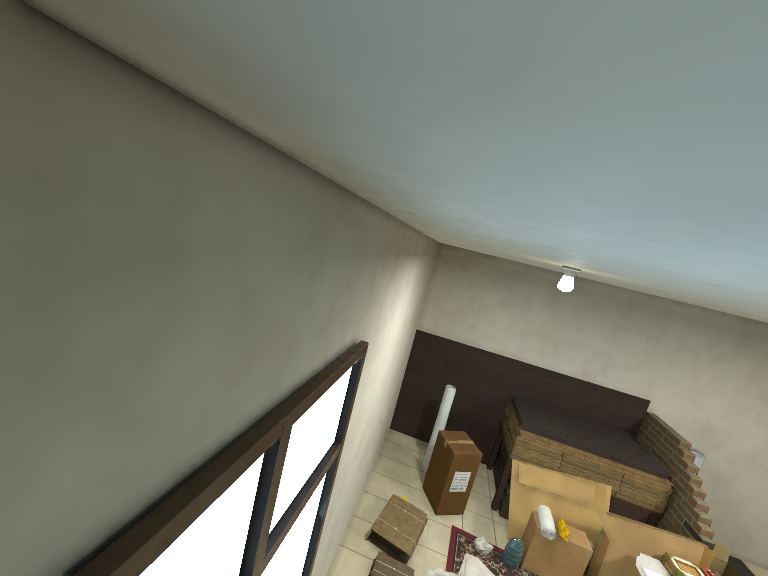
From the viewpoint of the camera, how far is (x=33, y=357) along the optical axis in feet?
0.956

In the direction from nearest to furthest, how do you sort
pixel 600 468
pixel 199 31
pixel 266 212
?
1. pixel 199 31
2. pixel 266 212
3. pixel 600 468

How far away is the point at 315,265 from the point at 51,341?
20.90 inches

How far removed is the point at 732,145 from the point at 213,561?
100.1 centimetres

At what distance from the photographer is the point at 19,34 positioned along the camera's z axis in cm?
23.1

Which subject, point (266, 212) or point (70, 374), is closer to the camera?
point (70, 374)

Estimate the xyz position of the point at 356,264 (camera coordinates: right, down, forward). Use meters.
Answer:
(-0.094, -0.080, 1.114)

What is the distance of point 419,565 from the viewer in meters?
2.763

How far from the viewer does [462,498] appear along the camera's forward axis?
3.367 meters

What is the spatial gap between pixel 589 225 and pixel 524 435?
3507 mm

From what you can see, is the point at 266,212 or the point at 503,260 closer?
the point at 266,212

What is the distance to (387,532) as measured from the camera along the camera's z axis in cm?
284.5

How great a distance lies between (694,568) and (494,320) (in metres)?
2.653

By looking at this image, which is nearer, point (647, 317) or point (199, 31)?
point (199, 31)

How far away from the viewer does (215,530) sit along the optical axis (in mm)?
662

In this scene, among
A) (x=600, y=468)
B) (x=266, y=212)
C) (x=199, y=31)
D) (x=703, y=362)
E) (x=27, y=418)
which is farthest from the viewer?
(x=703, y=362)

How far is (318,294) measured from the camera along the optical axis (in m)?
0.870

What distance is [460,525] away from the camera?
327.7 cm

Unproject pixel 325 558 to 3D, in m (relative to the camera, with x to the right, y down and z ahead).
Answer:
(-0.401, 1.854, 2.233)

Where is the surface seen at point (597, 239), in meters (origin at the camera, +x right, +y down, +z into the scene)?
(0.429, -0.098, 0.655)

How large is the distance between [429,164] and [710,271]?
73.4cm

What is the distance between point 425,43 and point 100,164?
314 mm

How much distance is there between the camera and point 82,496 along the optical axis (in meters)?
0.374
